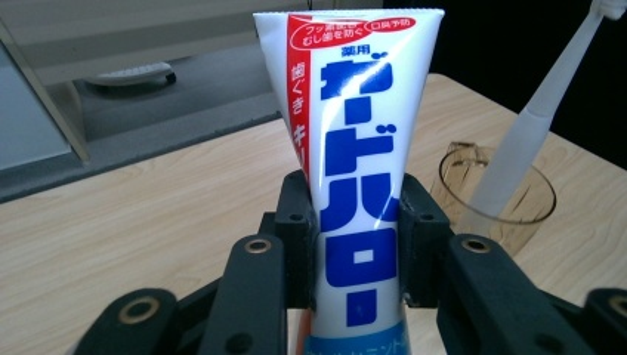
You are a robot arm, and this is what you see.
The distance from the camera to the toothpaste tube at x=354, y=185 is 8.6 centimeters.
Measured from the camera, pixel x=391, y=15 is 8.3 centimeters away.
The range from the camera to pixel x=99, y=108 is 145.4 centimeters.
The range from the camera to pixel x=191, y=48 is 120.6 centimeters.
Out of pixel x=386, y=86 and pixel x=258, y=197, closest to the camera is pixel x=386, y=86.
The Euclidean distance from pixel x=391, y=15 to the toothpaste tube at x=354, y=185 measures 4.6 centimeters.
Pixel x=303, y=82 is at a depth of 8.6 centimeters.
